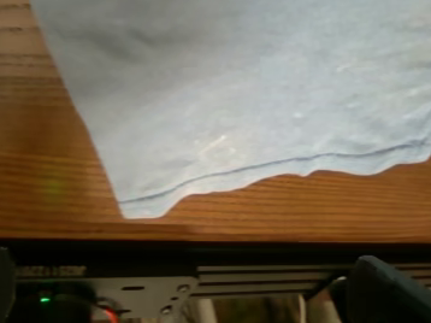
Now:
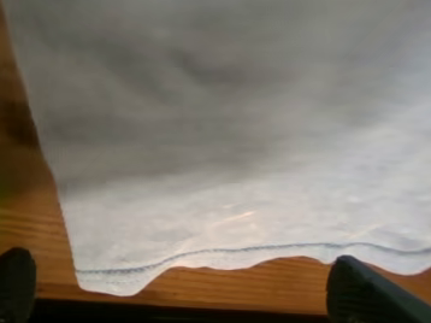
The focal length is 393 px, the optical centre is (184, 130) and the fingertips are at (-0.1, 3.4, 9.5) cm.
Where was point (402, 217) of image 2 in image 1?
[344, 125]
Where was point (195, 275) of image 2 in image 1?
[211, 204]
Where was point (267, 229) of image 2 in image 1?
[245, 151]
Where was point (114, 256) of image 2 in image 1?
[140, 186]
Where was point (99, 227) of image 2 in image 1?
[124, 164]
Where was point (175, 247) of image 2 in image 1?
[181, 174]
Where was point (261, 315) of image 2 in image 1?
[283, 244]
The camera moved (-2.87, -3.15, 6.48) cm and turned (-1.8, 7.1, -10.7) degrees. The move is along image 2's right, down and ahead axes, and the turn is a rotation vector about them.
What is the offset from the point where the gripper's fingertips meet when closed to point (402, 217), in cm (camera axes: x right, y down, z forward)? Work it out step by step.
Same point in image 1: (344, 125)
Lens distortion: small
Without the rotation = (344, 125) rotated by (1.8, -7.1, 10.7) degrees = (289, 137)
Parallax in x = 289 − 402 = -113 px
Pixels from centre = 289 − 184 = 105 px
Depth = (focal length × move right − pixels from centre × move ahead) ÷ parallax = (393 × (-2.87) − 105 × 6.48) ÷ (-113) = (-1127.91 − 680.4) ÷ (-113) = -1808.31 ÷ (-113) = 16.0 cm
Right of the camera = (x − centre x) × depth ÷ focal length = (402 − 184) × 16.0 ÷ 393 = 8.9 cm
Down from the camera = (y − centre y) × depth ÷ focal length = (217 − 130) × 16.0 ÷ 393 = 3.5 cm
Offset = (right, down, depth) − fingertips = (8.9, 3.5, 16.0) − (-0.1, 3.4, 9.5) = (9.0, 0.1, 6.5) cm
Is that point where the fingertips would close? no
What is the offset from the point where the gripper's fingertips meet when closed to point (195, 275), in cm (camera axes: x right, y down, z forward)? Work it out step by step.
Same point in image 1: (211, 204)
Lens distortion: small
Without the rotation = (211, 204) rotated by (1.8, -7.1, 10.7) degrees = (149, 191)
Parallax in y = 191 − 275 = -84 px
Pixels from centre = 191 − 130 = 61 px
Depth = (focal length × move down − pixels from centre × move ahead) ÷ parallax = (393 × (-3.15) − 61 × 6.48) ÷ (-84) = (-1237.95 − 395.28) ÷ (-84) = -1633.23 ÷ (-84) = 19.4 cm
Right of the camera = (x − centre x) × depth ÷ focal length = (195 − 184) × 19.4 ÷ 393 = 0.5 cm
Down from the camera = (y − centre y) × depth ÷ focal length = (275 − 130) × 19.4 ÷ 393 = 7.2 cm
Offset = (right, down, depth) − fingertips = (0.5, 7.2, 19.4) − (-0.1, 3.4, 9.5) = (0.6, 3.8, 9.9) cm
Is that point where the fingertips would close? no
